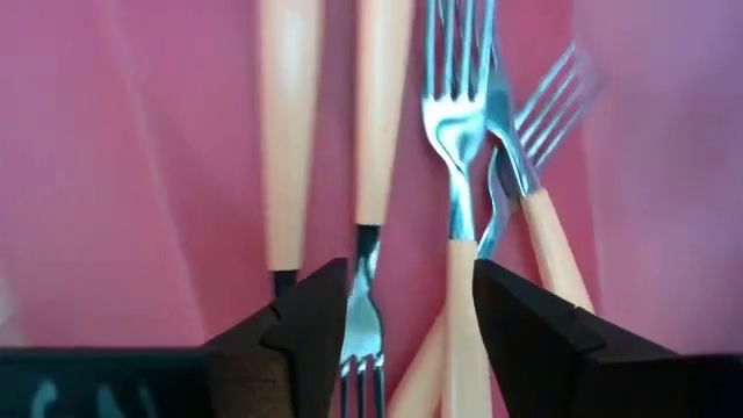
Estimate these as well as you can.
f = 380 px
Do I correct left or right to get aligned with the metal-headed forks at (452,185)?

right

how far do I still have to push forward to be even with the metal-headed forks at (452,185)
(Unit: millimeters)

38

